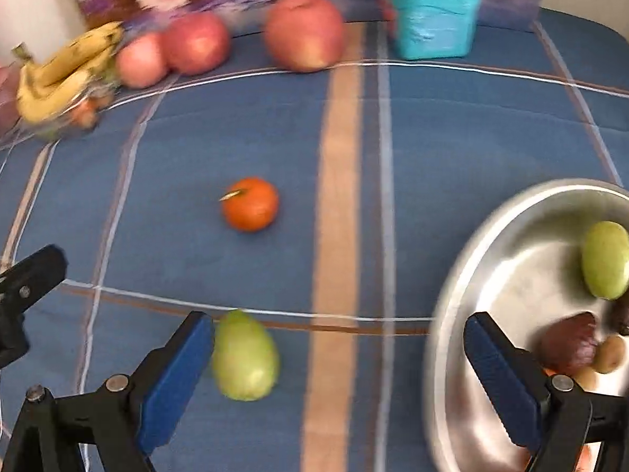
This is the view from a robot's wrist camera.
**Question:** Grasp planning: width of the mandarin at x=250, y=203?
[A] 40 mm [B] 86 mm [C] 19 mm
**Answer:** A

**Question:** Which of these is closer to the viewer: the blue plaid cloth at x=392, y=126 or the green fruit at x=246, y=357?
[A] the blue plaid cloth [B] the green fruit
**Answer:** B

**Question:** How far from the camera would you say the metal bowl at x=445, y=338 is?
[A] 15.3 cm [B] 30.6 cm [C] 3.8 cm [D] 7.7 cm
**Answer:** A

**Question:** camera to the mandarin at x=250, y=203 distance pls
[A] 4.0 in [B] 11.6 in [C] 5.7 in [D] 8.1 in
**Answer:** D

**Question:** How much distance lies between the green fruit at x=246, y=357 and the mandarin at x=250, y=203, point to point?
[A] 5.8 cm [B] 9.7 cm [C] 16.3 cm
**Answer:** B

